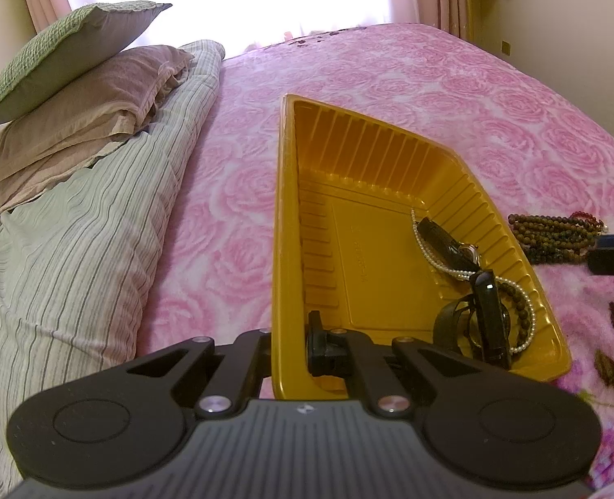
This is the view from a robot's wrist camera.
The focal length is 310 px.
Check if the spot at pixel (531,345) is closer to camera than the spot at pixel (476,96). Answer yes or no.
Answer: yes
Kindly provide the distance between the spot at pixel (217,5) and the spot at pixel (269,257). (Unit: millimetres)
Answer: roughly 1710 millimetres
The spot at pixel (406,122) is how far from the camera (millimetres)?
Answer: roughly 451 millimetres
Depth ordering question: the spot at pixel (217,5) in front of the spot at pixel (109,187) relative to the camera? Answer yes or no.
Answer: no
